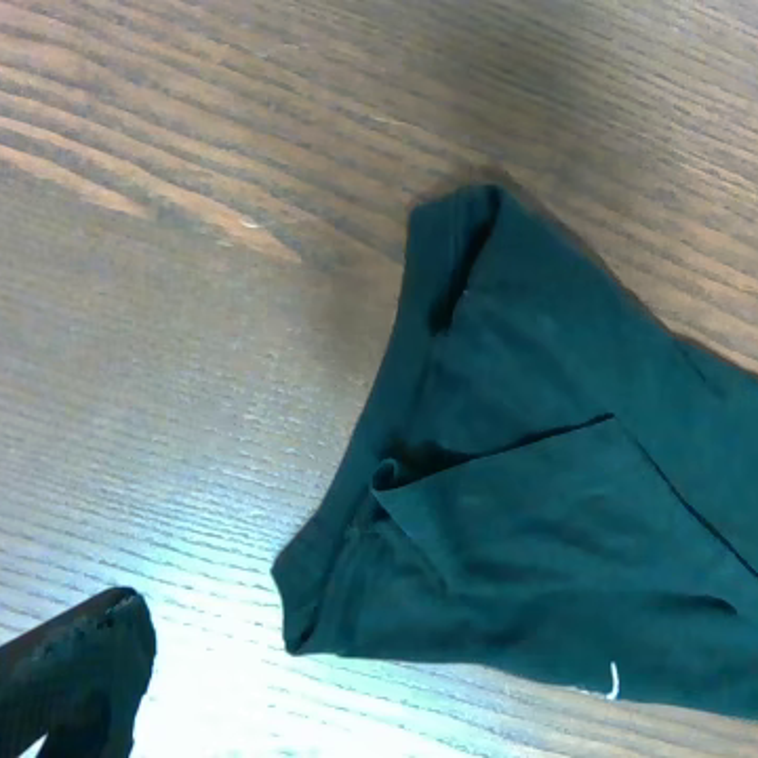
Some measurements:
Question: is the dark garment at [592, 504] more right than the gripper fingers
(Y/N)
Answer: Y

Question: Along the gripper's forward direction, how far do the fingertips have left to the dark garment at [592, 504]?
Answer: 0.168 m

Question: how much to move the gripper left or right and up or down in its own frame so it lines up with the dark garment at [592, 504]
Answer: 0.050 m right; 0.104 m down

